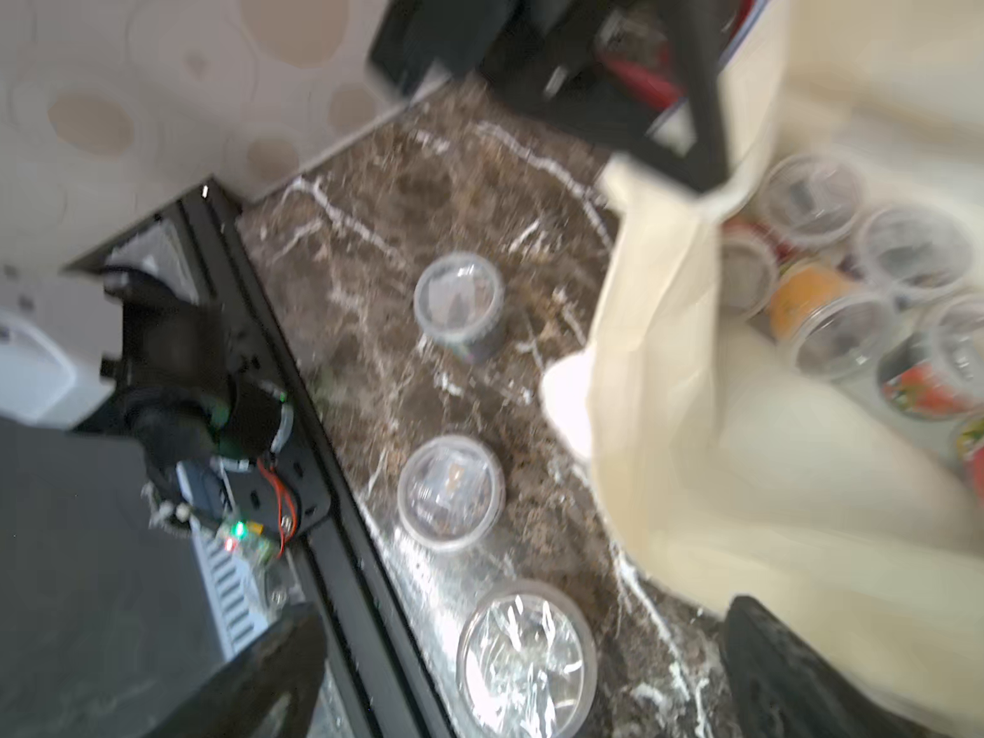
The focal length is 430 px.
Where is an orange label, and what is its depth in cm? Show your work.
Location: (811, 284)
Endpoints: (786, 274), (815, 311)
Apparent size = √((815 − 786)² + (311 − 274)²) = 47 px
True size ≈ 3.0 cm
Distance = focal length × true size ÷ apparent size = 430 × 3.0 ÷ 47 = 27.4 cm
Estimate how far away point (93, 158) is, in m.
0.429
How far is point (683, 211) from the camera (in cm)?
15.9
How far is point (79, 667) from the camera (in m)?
0.330
